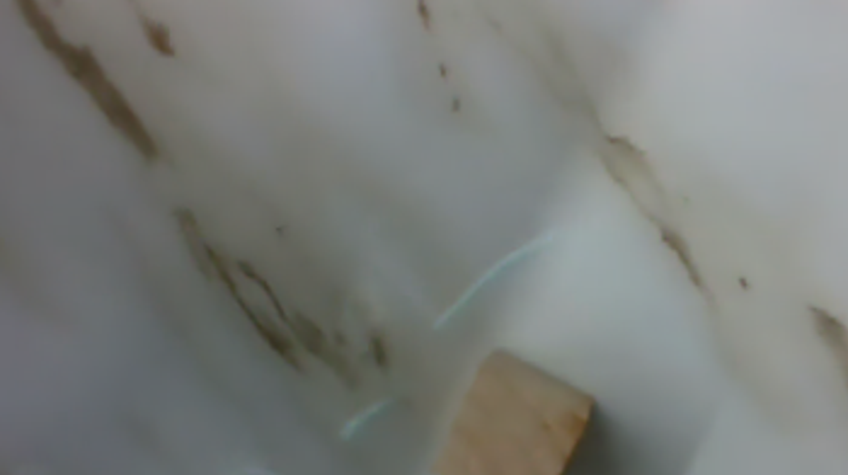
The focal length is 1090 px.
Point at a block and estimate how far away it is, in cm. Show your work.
Pixel: (512, 437)
Edges: (459, 409), (568, 464)
Size in pixels = √((568 - 459)² + (464 - 409)²) = 122 px
True size ≈ 3.0 cm
Depth = focal length × true size / size in pixels = 1090 × 3.0 / 122 = 26.8 cm
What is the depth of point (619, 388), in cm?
29.5
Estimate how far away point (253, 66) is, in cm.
30.5
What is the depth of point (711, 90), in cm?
28.5
